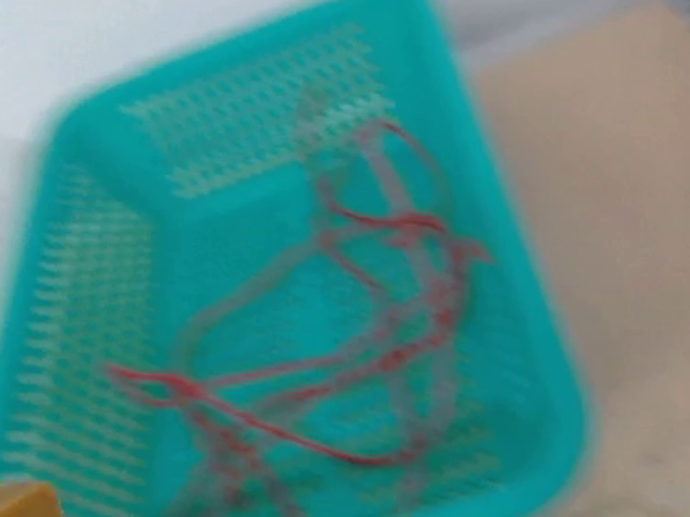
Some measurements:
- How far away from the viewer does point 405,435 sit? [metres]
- About 0.370 metres.
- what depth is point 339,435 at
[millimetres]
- About 384 millimetres.
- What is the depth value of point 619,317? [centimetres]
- About 36.9 centimetres.
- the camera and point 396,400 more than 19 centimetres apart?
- Yes.
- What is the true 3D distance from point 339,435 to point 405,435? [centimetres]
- About 3.7 centimetres.
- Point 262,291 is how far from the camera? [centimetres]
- About 46.8 centimetres.
